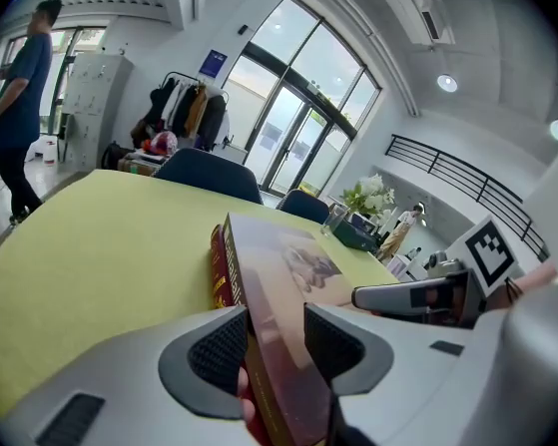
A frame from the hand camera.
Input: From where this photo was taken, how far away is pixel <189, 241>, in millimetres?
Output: About 229 millimetres.
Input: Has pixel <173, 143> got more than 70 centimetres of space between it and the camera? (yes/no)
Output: yes
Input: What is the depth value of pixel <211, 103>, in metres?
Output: Around 1.822 metres.
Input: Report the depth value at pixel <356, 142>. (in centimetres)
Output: Around 366.2 centimetres.
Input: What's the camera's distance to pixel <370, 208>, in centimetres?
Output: About 46.6 centimetres from the camera.
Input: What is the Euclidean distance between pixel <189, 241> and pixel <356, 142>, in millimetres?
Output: My estimate is 4713 millimetres.
